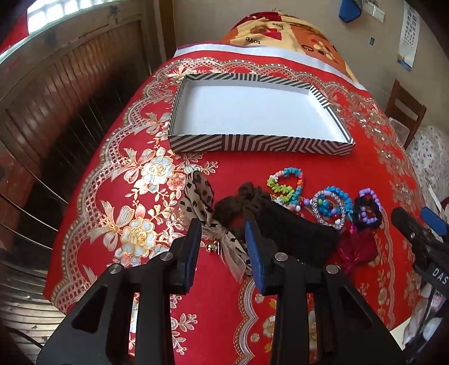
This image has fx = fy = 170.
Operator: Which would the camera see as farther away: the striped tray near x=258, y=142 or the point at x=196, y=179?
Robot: The striped tray near x=258, y=142
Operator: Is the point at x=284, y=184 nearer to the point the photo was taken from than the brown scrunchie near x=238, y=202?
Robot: Nope
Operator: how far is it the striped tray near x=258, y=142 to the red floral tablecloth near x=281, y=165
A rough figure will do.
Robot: 51 mm
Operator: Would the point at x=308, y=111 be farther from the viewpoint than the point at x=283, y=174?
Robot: Yep
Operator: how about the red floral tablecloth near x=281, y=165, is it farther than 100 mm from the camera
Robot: Yep
